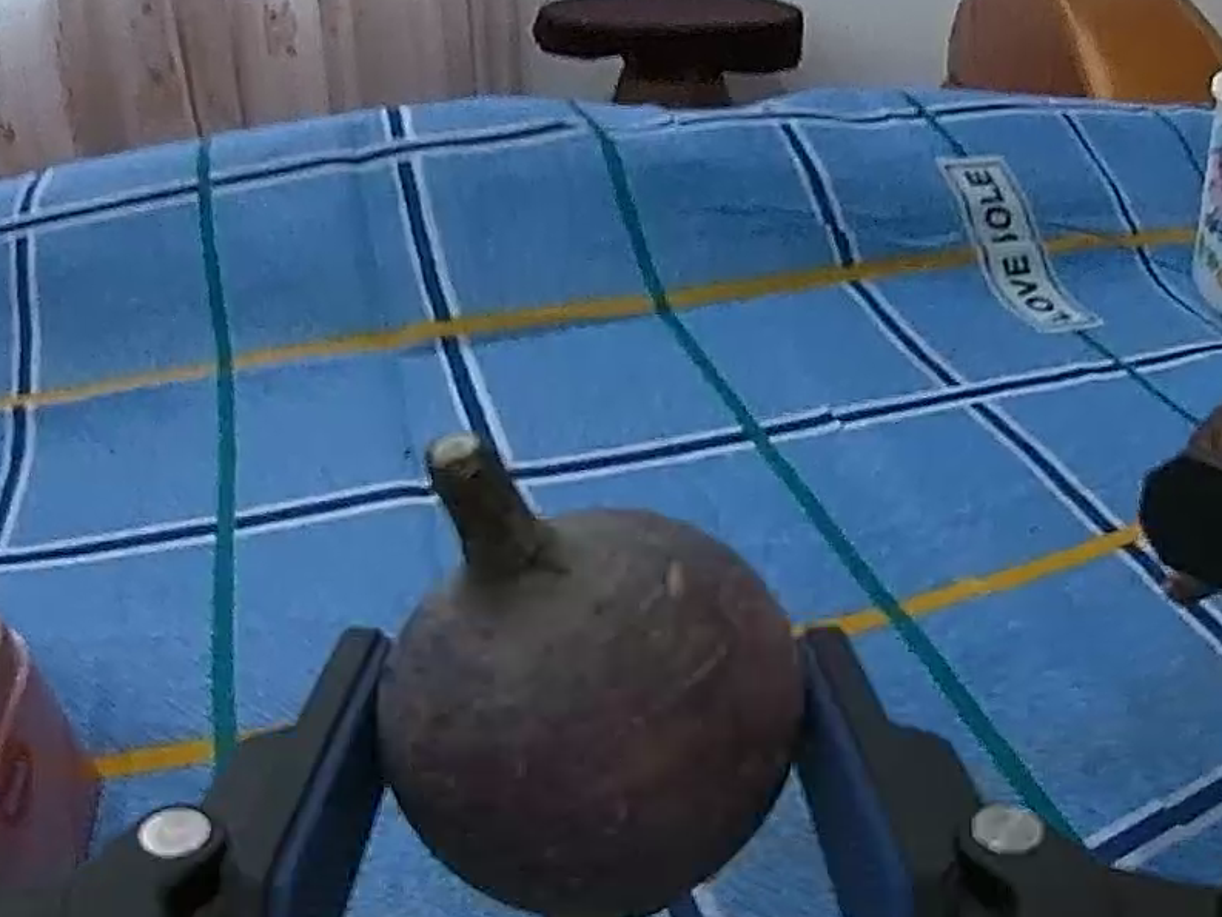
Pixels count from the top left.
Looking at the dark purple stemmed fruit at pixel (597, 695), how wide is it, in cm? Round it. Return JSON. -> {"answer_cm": 4}
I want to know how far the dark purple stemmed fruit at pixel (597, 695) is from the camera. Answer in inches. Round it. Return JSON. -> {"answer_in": 3}
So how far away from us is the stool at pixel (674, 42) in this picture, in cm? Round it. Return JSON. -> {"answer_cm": 189}
